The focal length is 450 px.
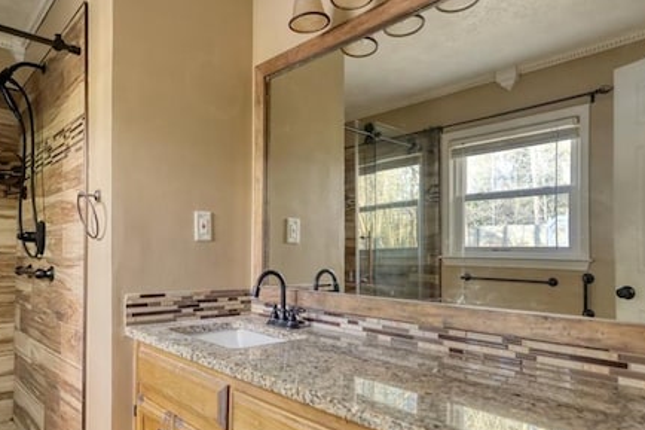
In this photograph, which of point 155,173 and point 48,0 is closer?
point 155,173

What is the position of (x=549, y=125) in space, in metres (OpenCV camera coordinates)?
(0.63, -0.24, 1.33)

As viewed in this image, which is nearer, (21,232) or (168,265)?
(168,265)

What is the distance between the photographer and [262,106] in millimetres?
2121

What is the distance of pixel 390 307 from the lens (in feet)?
5.08

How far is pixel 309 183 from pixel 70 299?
4.15 feet

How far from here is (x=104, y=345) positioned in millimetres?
1689

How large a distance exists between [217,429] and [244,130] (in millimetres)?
1376

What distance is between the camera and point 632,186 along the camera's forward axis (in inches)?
46.1

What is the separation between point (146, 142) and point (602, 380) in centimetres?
171

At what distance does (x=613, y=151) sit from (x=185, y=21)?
5.55 ft

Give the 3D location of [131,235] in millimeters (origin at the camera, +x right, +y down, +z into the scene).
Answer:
(-769, 85, 1727)

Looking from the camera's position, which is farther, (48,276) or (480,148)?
(48,276)

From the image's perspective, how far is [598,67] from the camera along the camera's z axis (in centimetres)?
126

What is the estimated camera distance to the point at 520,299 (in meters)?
1.28

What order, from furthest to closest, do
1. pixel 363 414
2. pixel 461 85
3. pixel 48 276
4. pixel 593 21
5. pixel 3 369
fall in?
1. pixel 3 369
2. pixel 48 276
3. pixel 461 85
4. pixel 593 21
5. pixel 363 414

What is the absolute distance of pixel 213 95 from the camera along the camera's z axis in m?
2.05

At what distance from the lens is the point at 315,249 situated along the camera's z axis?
1957 millimetres

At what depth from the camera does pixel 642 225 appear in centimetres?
114

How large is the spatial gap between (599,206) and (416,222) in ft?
1.81

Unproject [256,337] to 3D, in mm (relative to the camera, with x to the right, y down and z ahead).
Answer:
(-274, 498, 1768)

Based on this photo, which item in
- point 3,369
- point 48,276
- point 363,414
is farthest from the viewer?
point 3,369

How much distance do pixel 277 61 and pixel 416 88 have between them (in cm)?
73
